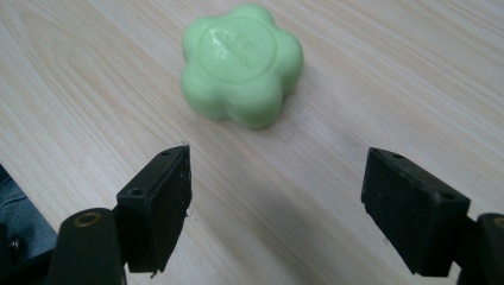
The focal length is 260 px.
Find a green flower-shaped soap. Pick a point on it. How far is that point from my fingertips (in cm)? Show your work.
Where the fingertips would meet: pixel (272, 157), depth ≈ 11.2 cm
Green flower-shaped soap: pixel (241, 54), depth ≈ 12.4 cm
Ahead = object depth - fingertip depth = 12.4 - 11.2 = 1.2 cm
Right of the fingertips ≈ -1.3 cm
Down from the fingertips ≈ -4.9 cm
Distance = sqrt(ahead^2 + right^2 + down^2) = sqrt(1.2^2 + (-1.3)^2 + (-4.9)^2) = 5.2 cm
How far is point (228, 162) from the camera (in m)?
0.148
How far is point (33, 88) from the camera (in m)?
0.164
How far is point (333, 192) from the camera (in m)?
0.141
